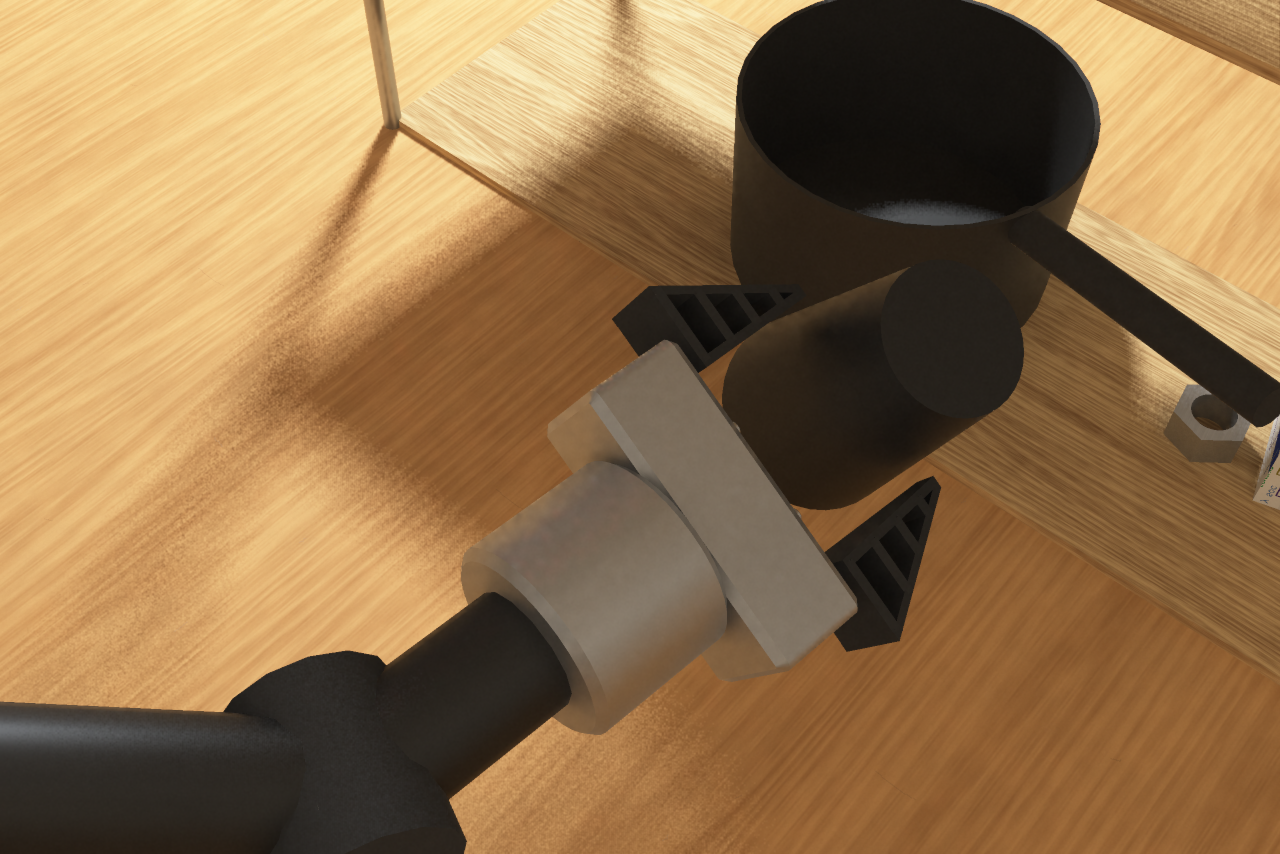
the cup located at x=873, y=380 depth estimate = 47.8 centimeters
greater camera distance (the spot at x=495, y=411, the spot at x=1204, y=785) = the spot at x=495, y=411
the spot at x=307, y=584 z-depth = 77.7 centimeters
